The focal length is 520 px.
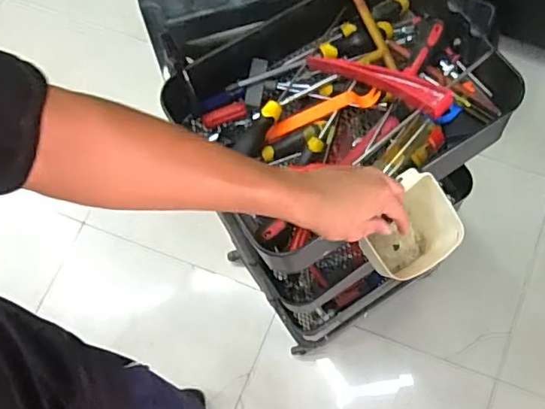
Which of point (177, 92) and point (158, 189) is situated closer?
point (158, 189)

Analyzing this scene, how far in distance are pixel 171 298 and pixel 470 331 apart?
0.805 meters

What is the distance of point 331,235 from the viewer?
54.6 centimetres

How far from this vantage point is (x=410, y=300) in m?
1.344

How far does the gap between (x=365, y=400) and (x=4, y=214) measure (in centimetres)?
109.7

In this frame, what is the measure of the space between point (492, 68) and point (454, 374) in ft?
2.729

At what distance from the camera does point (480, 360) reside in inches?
49.28

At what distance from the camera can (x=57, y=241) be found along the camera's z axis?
4.972 ft

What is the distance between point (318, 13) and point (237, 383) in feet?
2.969

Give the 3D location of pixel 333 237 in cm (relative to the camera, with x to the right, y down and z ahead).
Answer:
(6.6, 3.6, 54.6)

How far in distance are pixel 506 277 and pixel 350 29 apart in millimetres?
843

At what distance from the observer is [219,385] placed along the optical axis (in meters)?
1.308

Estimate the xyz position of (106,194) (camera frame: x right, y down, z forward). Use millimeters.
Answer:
(-127, -5, 433)

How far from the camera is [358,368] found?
130.6 cm

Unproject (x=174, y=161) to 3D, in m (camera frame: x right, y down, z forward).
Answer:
(-0.077, -0.032, 0.447)

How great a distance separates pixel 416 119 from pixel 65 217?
3.763 feet

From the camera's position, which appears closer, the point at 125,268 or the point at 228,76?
the point at 228,76

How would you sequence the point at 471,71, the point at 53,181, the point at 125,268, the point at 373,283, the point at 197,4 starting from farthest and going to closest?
the point at 125,268, the point at 197,4, the point at 373,283, the point at 471,71, the point at 53,181

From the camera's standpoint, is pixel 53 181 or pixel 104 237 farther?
pixel 104 237

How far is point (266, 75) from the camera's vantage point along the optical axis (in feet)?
2.587

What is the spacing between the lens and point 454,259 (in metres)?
1.360

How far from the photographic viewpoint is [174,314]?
1415mm

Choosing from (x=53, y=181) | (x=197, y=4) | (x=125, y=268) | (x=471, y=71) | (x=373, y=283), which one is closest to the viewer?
(x=53, y=181)
